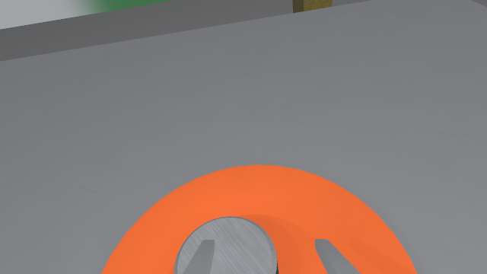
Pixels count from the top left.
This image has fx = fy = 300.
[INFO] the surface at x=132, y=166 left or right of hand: left
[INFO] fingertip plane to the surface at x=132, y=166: 0.256 meters
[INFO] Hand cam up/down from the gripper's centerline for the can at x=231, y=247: down
